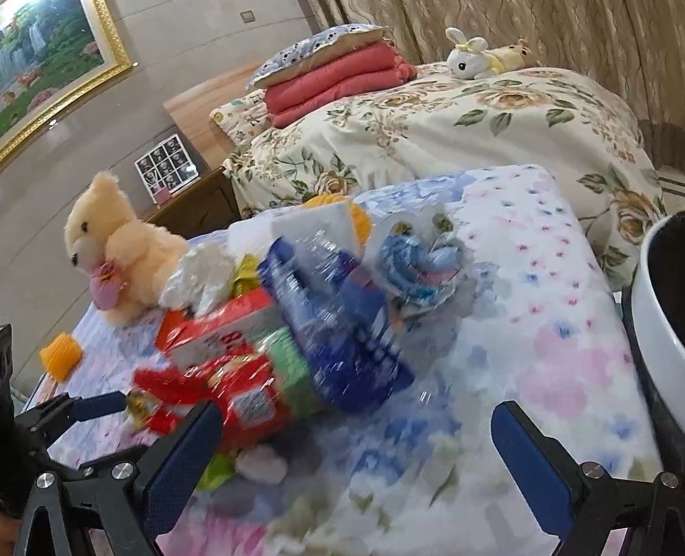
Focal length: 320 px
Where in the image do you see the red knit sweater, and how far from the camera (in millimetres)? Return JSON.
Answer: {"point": null, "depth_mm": null}
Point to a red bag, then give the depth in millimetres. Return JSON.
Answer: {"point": [223, 395], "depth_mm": 140}
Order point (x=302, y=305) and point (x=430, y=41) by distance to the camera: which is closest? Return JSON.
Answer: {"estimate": "point (x=302, y=305)"}
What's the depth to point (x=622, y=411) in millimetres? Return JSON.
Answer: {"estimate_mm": 100}
